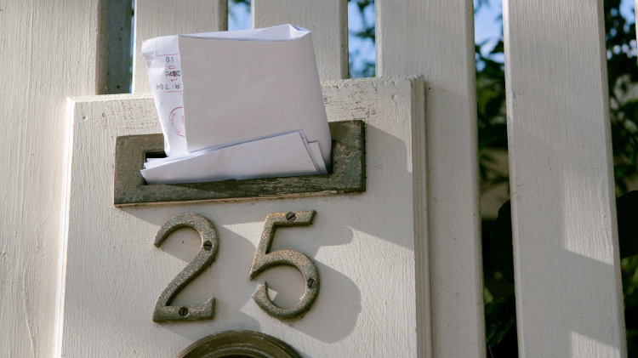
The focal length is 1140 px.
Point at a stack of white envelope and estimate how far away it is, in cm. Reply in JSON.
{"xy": [236, 106], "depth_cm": 104.2}
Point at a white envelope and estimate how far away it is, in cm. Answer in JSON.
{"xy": [238, 162], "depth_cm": 107.5}
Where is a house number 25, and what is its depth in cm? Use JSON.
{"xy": [255, 269], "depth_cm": 106.7}
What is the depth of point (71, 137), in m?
1.149
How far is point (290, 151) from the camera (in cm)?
105.8
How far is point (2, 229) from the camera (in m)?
1.171
